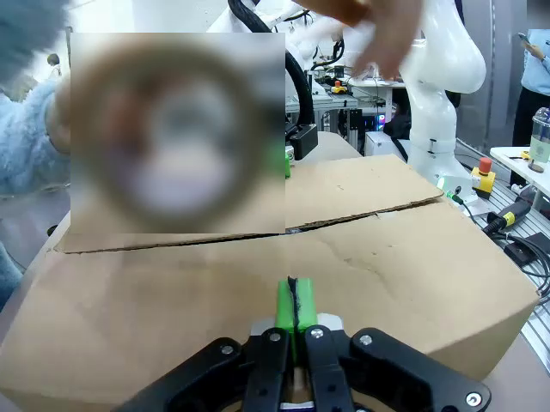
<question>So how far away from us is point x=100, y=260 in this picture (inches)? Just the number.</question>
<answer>8.1</answer>
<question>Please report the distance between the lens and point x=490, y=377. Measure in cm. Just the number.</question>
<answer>19.2</answer>
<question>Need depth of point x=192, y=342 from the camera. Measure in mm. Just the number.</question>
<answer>142</answer>
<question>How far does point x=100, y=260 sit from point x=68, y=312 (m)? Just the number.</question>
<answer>0.055</answer>
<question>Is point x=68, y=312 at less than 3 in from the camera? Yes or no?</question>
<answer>no</answer>
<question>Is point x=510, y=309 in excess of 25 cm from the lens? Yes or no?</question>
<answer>no</answer>
